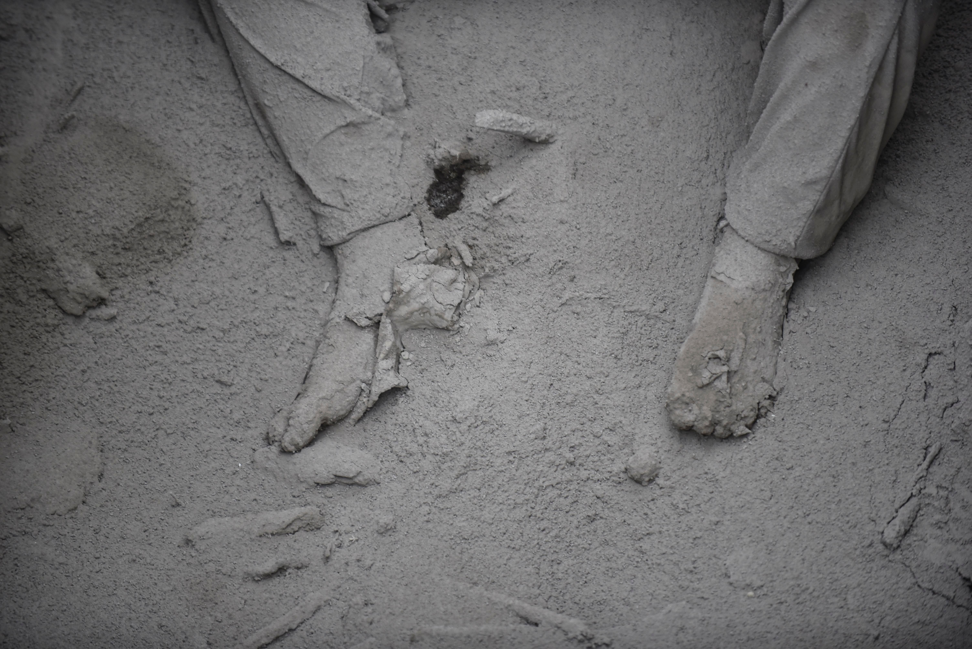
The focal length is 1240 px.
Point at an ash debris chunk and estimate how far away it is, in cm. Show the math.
Position in the image: (517, 125)
Opposite edges: (476, 116), (556, 135)
Apparent size = sqrt((556 - 476)**2 + (135 - 116)**2) = 82 px
Actual size ~ 9.5 cm
Depth = focal length * actual size / apparent size = 1240 * 9.5 / 82 = 143.7 cm
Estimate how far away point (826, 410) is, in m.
1.378
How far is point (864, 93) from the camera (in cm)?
130.9
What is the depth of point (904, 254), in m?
1.424
